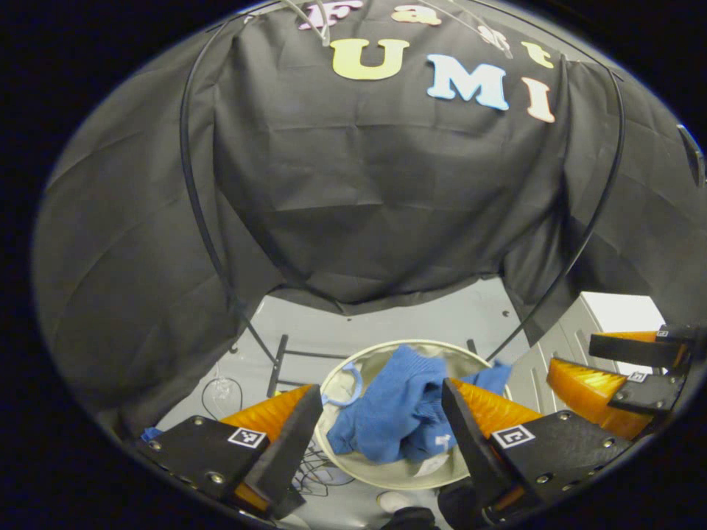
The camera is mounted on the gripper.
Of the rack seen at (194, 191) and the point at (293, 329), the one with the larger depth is the point at (293, 329).
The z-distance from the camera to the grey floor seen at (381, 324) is 1141 mm.
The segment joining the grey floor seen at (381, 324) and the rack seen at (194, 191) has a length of 1028 mm.
